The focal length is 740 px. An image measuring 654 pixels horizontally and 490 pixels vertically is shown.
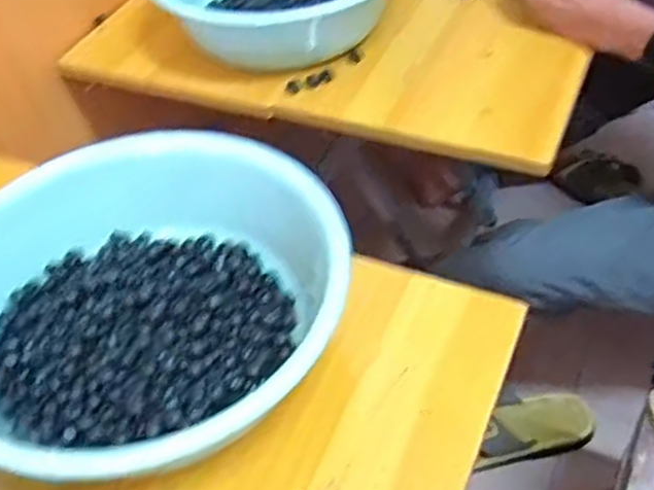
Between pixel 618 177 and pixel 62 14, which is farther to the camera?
pixel 618 177

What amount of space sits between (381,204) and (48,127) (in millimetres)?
478

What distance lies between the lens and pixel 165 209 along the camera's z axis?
0.65 meters

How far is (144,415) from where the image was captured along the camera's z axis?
20.61 inches

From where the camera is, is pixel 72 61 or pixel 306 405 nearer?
pixel 306 405

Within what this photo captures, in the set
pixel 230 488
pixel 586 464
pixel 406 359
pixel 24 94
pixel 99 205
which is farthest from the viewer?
pixel 586 464

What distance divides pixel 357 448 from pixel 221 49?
51.2cm

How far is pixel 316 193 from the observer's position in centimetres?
57.0

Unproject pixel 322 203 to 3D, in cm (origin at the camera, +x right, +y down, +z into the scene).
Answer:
(-0.3, -3.2, 56.6)

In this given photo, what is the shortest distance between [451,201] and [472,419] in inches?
33.91

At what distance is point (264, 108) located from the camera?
2.671 feet

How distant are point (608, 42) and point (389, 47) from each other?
0.775ft

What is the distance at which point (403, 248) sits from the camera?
1.13 meters

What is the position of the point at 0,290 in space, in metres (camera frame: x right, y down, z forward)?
(-0.263, 0.037, 0.588)

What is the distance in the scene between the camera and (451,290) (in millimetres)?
609

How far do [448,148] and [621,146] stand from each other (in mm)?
758

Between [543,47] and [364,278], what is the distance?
1.291 feet

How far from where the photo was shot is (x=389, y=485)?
50.5 cm

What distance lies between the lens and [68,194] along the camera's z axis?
622 millimetres

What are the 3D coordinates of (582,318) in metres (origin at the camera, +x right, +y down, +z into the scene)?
(0.349, 0.101, 1.027)

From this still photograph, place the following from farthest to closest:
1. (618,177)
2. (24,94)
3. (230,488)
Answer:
1. (618,177)
2. (24,94)
3. (230,488)

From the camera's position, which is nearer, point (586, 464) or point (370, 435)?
point (370, 435)

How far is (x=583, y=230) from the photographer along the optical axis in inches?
32.02
